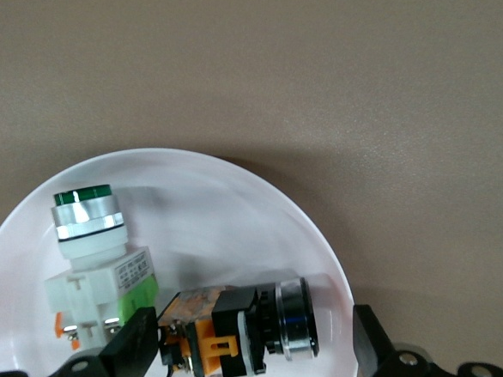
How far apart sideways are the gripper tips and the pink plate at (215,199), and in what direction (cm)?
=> left by 2.0 centimeters
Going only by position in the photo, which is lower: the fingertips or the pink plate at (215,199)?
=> the fingertips
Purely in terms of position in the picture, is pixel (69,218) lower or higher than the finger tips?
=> higher
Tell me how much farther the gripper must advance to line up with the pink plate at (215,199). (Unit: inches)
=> 0.3 inches
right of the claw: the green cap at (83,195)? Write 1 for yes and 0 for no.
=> 0
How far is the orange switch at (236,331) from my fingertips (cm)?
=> 2.6 centimeters
